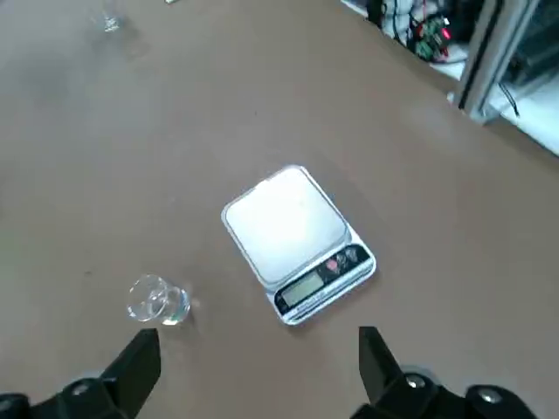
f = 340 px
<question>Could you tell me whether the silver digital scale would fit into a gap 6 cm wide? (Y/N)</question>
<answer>N</answer>
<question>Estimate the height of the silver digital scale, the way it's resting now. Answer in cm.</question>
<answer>4.0</answer>
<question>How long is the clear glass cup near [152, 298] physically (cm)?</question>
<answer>8.3</answer>
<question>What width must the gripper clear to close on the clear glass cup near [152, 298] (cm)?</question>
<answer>5.9</answer>
